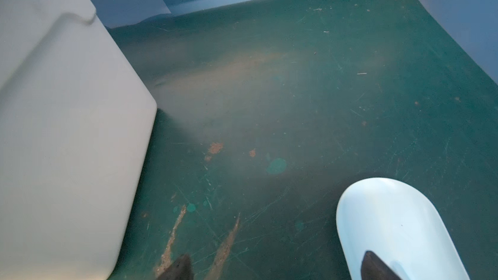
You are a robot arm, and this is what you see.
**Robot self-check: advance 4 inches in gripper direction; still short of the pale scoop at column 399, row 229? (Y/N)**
N

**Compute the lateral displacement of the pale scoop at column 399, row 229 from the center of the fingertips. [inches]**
right 3.8

